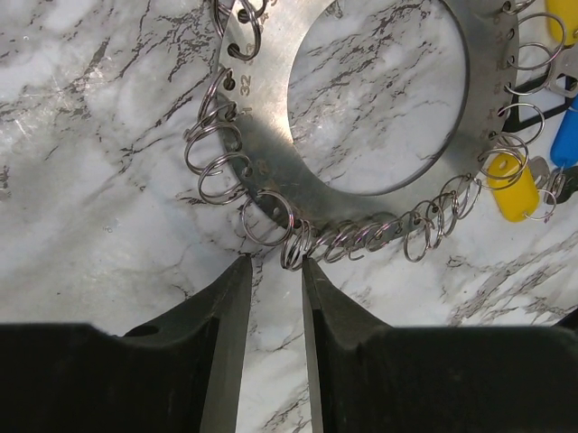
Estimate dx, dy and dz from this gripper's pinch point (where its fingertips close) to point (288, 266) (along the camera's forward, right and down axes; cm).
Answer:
(2.0, 0.5, 0.3)

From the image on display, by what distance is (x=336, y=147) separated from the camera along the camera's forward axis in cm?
15.4

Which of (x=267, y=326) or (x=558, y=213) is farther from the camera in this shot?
(x=558, y=213)

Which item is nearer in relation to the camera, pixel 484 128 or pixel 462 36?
pixel 462 36

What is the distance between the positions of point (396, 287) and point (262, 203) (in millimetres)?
97

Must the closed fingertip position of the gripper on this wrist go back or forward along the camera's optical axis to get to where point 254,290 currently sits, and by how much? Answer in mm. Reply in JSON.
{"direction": "forward", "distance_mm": 21}

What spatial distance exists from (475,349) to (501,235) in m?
0.21

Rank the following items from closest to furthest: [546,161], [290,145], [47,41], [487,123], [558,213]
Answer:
[47,41]
[290,145]
[487,123]
[546,161]
[558,213]

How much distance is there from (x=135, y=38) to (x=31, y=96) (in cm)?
3.9

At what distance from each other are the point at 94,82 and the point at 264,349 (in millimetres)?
144

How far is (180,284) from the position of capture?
0.515 ft

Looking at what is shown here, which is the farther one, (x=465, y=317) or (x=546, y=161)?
(x=465, y=317)

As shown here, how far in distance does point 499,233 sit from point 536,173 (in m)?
0.04

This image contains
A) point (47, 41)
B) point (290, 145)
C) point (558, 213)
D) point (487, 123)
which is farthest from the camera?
point (558, 213)

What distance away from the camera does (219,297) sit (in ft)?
0.32

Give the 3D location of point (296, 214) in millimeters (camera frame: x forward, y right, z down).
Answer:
(159, 2, -3)

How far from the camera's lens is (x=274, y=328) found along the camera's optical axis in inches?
7.24

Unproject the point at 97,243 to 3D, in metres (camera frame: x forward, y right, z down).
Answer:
(0.138, -0.077, 0.009)

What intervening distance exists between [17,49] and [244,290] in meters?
0.10

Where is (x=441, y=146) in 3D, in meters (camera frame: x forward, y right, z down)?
(0.172, 0.073, -0.036)

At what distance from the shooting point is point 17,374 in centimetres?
3.1

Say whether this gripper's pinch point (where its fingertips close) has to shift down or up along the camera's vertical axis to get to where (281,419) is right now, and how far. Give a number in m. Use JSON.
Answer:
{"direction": "down", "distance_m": 0.103}

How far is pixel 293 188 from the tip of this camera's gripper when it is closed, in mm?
34

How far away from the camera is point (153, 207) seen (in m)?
0.14

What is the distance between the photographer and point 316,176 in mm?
157

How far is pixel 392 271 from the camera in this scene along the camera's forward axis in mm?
194

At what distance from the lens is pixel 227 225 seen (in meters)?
0.15
